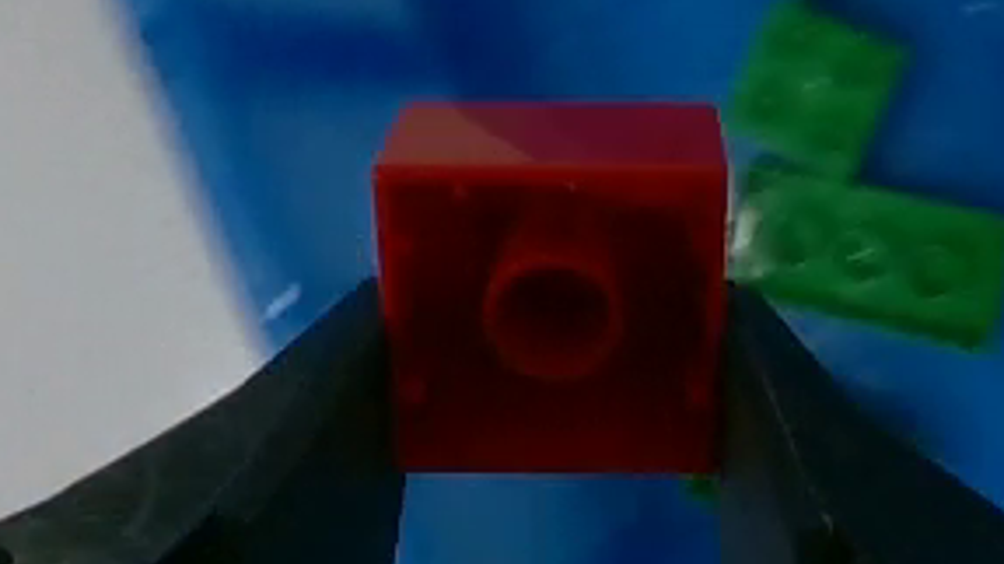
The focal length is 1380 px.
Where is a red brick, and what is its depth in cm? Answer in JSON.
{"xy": [554, 274], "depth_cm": 13.1}
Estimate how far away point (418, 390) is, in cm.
13.4
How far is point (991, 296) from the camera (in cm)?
30.5
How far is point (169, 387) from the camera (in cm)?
37.7
